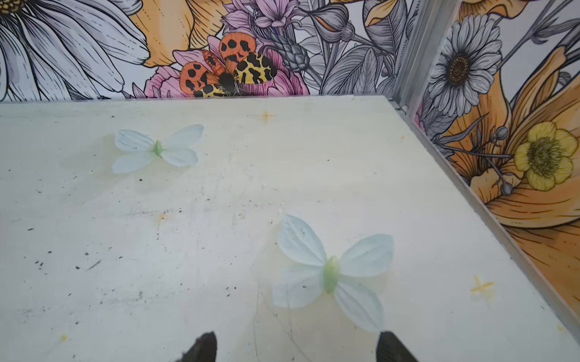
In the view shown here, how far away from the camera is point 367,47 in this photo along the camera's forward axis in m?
0.425

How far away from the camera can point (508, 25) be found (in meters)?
0.296

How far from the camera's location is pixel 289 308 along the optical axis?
0.174 metres

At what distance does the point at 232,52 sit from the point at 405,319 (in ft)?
1.309

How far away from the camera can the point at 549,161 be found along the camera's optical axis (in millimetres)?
246

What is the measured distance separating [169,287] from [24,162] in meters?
0.230

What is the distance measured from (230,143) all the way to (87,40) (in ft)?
0.838

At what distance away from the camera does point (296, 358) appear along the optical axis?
0.499ft

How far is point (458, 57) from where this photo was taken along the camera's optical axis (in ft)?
1.196

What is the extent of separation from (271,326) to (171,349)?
6.5 centimetres

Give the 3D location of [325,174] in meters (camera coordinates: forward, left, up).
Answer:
(0.273, -0.039, 0.006)

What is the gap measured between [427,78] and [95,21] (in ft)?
1.620

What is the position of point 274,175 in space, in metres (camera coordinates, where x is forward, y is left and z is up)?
(0.269, 0.016, 0.004)

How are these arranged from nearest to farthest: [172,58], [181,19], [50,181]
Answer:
[50,181] → [181,19] → [172,58]

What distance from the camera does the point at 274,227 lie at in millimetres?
223

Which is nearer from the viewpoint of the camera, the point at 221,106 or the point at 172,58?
the point at 221,106

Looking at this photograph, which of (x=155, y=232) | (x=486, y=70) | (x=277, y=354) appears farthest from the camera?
(x=486, y=70)

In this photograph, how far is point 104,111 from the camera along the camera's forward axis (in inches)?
13.40

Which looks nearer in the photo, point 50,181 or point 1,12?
point 50,181

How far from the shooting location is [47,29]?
0.353m

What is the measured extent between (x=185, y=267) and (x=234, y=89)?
0.317m

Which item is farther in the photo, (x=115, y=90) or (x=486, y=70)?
(x=115, y=90)

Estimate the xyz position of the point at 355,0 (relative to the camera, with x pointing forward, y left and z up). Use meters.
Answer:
(0.379, -0.096, 0.245)
